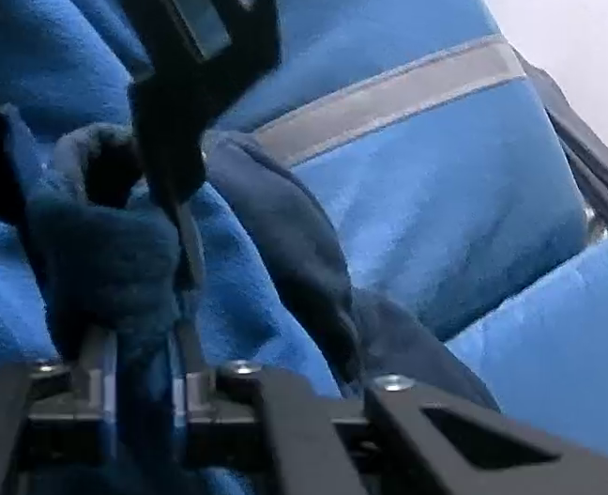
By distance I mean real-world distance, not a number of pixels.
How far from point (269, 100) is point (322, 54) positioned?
6.4 centimetres

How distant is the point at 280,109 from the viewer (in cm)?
55.5

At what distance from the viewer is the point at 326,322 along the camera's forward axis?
1.196ft

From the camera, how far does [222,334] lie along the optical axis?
11.42 inches

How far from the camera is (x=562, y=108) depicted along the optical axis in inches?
27.59

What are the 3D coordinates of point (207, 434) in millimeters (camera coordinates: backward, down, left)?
(-95, 26, 13)

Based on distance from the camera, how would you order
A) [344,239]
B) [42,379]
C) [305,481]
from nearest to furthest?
1. [305,481]
2. [42,379]
3. [344,239]

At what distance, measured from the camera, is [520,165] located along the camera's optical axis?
1.890 feet

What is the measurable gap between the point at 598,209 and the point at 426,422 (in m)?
0.616

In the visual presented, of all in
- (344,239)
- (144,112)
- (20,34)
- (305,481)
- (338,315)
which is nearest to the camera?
(305,481)

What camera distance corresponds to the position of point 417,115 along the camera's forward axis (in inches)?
22.06

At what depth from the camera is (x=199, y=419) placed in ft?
0.311

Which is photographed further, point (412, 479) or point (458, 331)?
point (458, 331)

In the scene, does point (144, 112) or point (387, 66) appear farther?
point (387, 66)

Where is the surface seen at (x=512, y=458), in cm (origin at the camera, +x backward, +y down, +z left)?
(-8.1, 2.6, -2.6)

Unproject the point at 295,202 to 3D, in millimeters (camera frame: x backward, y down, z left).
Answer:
(-353, -23, 4)

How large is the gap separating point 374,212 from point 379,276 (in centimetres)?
5.1

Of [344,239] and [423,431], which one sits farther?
[344,239]

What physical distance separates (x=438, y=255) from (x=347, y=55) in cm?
18.3

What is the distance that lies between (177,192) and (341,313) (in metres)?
0.212

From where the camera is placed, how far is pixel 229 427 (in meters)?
0.095

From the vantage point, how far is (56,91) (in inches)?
9.63

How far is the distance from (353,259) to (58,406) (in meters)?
0.437
